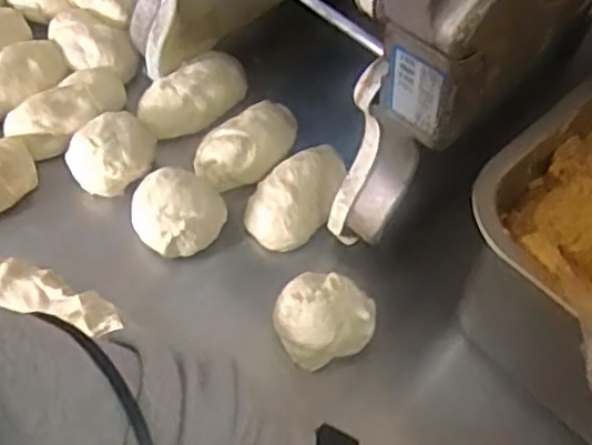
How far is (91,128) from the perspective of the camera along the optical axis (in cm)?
57.7

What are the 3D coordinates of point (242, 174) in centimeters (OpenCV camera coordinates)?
(-4.3, -3.8, 59.1)

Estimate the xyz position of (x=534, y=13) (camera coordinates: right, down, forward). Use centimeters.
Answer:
(12.9, -11.3, 39.7)

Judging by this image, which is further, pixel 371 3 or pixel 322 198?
pixel 322 198

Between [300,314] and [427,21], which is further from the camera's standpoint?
[300,314]

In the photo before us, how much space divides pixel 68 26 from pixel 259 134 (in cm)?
20.8

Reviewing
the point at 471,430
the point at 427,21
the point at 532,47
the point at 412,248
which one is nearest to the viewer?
the point at 427,21

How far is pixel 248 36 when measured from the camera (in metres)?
0.687

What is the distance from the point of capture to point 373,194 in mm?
519

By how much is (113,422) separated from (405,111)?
229 mm

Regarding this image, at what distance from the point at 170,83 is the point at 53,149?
11.0cm

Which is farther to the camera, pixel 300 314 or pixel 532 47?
pixel 300 314

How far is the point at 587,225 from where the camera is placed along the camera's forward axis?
0.456 m

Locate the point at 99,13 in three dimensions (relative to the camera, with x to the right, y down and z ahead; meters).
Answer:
(-0.180, -0.190, 0.670)

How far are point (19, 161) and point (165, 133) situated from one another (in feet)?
0.391

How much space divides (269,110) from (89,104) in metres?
0.147

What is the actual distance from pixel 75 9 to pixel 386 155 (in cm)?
34.9

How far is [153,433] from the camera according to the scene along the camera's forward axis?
30.1 cm

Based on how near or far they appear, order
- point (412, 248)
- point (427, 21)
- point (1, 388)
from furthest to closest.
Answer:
1. point (412, 248)
2. point (427, 21)
3. point (1, 388)

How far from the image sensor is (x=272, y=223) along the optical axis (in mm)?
559

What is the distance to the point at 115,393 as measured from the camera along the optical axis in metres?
0.301

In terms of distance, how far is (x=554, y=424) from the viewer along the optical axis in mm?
531

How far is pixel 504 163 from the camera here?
0.445 meters
